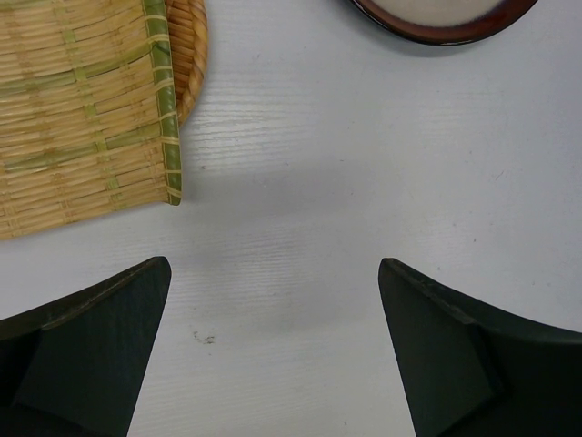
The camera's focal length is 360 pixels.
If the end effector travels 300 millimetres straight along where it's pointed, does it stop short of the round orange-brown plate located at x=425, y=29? no
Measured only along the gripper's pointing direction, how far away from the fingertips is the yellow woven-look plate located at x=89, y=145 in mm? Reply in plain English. 76 millimetres ahead.
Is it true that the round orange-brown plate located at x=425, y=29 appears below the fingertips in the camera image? No.
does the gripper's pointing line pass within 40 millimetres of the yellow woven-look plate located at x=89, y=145 no
